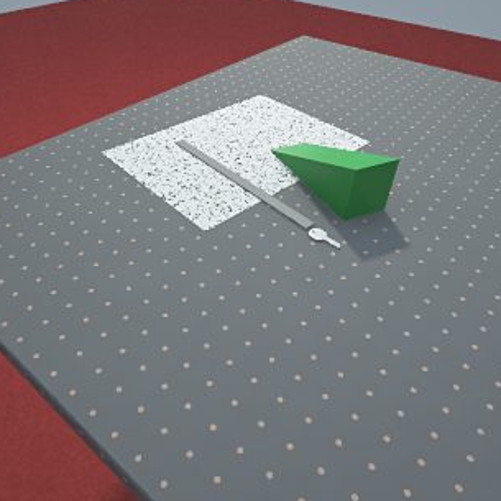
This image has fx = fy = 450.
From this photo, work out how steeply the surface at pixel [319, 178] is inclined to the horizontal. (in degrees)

90°

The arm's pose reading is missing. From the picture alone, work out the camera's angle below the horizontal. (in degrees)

42°

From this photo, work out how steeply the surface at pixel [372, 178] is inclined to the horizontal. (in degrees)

90°

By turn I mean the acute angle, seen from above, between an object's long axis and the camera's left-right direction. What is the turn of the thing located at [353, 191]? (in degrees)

63°

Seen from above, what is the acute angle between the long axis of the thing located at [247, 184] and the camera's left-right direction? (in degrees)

47°

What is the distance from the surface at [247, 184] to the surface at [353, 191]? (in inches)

6 in

